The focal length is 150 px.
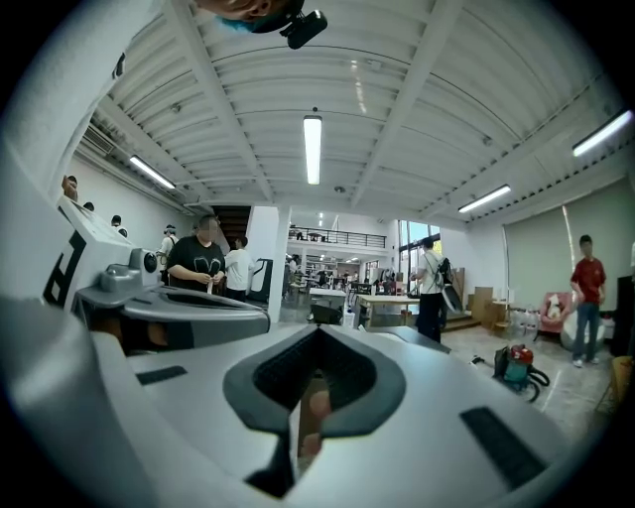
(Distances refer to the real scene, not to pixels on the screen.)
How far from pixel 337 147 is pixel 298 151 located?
0.542 m

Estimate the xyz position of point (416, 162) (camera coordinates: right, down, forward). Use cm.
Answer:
(137.0, -124.8, 169.6)

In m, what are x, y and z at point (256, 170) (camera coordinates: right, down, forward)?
(-0.977, -1.255, 2.053)

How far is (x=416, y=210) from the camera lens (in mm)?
3124

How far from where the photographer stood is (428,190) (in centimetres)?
226.4

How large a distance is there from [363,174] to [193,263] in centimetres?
239.2

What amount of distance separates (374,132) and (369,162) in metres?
0.463

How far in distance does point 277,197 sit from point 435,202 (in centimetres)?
333.7

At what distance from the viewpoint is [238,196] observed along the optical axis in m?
2.893

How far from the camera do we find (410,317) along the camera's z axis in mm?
2649

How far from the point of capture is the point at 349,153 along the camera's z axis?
1.777 meters

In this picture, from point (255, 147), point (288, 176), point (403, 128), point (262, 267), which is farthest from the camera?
point (262, 267)

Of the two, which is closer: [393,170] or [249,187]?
[393,170]

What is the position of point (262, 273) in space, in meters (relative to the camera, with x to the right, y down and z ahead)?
(-1.247, 0.503, 3.126)

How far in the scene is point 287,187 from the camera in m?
2.733

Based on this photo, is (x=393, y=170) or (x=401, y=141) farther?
(x=393, y=170)

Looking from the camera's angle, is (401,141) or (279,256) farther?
(279,256)

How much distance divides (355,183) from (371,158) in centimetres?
65.9

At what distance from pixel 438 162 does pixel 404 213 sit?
1610mm

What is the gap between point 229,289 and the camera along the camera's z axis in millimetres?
1839

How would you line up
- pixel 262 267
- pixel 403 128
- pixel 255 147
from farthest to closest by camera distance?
pixel 262 267 > pixel 255 147 > pixel 403 128

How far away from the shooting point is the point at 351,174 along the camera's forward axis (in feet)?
7.266

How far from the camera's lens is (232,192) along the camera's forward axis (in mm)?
2902
